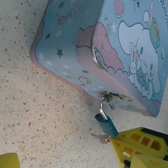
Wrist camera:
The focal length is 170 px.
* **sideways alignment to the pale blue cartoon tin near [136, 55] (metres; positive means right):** +0.055
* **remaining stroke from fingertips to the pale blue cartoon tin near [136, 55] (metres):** 0.085
